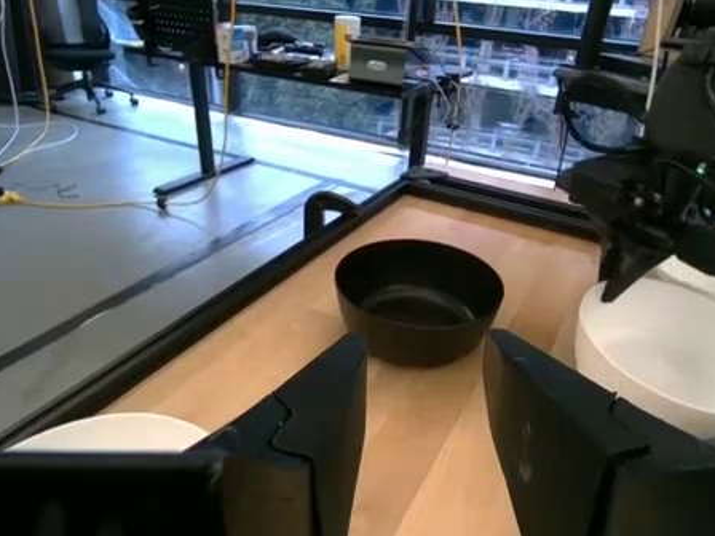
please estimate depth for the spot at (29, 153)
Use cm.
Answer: 341.5
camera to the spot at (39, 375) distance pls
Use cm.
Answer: 166.7
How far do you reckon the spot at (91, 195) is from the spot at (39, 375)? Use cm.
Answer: 150.8
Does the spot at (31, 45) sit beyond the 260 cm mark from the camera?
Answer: Yes
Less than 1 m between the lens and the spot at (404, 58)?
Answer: No
